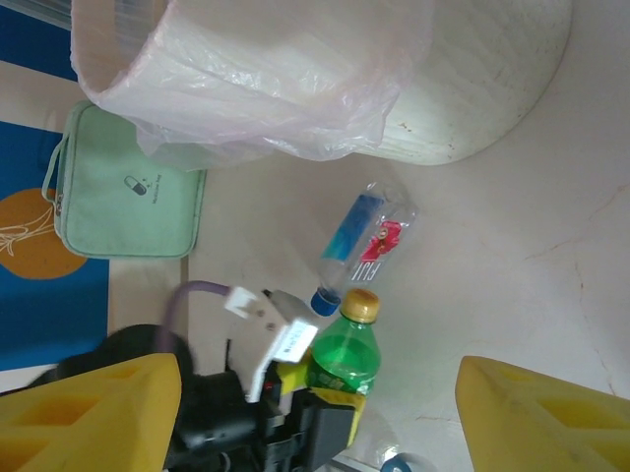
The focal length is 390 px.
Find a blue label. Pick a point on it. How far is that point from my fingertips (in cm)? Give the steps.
Where the fingertips would meet: pixel (318, 374), depth ≈ 9.4 cm
Blue label: pixel (355, 223), depth ≈ 39.4 cm
Ahead = object depth - fingertip depth = 39.4 - 9.4 = 30.0 cm
Right of the fingertips ≈ 4.2 cm
Down from the fingertips ≈ -4.6 cm
Total distance = sqrt(ahead^2 + right^2 + down^2) = sqrt(30.0^2 + 4.2^2 + (-4.6)^2) = 30.6 cm
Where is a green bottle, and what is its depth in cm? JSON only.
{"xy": [345, 364], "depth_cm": 32.0}
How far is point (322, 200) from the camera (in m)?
0.501
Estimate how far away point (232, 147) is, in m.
0.249
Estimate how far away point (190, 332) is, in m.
0.749
